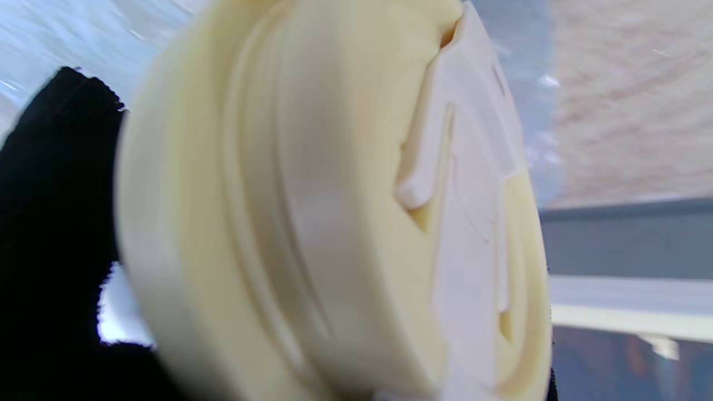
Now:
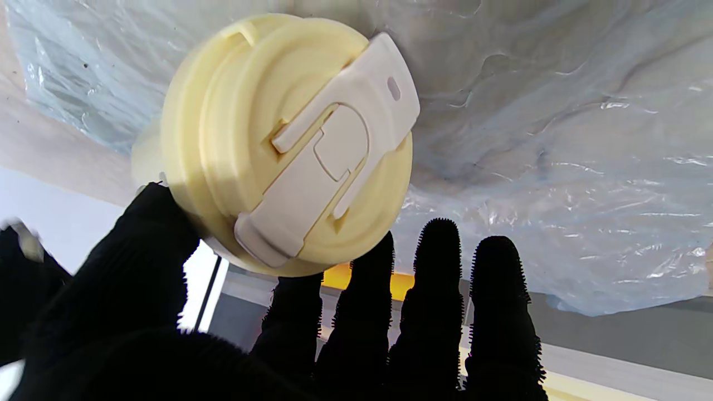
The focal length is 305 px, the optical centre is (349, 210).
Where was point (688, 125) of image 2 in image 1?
out of view
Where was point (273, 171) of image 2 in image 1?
moved
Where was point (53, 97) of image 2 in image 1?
out of view
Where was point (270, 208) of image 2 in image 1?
moved
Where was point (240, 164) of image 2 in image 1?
moved
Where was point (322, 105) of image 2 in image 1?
moved
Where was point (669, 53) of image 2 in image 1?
out of view
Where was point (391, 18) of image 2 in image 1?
out of view
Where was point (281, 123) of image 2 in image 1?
moved
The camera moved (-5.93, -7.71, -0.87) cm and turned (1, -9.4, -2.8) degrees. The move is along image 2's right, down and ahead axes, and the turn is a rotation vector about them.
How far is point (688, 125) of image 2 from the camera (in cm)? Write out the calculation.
Same point in image 1: out of view, so can't triangulate
Estimated depth ≈ 11.5 cm
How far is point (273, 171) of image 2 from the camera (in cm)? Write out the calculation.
Same point in image 1: it moved, so can't triangulate
Estimated depth ≈ 8.0 cm
